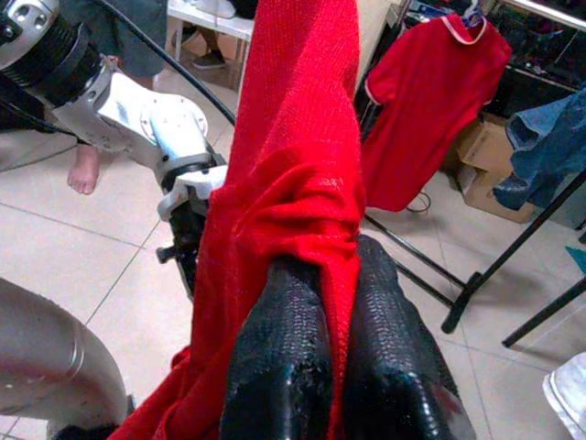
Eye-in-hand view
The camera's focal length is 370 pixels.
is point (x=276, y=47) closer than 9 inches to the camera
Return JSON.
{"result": true}
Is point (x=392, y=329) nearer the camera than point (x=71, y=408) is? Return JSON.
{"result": true}
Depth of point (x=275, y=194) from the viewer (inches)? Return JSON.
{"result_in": 3.3}
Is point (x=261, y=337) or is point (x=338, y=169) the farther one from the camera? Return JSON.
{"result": "point (x=338, y=169)"}
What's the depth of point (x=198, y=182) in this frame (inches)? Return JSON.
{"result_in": 10.8}
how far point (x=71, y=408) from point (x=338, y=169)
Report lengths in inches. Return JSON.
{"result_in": 17.0}
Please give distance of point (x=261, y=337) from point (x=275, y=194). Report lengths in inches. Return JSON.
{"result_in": 1.3}
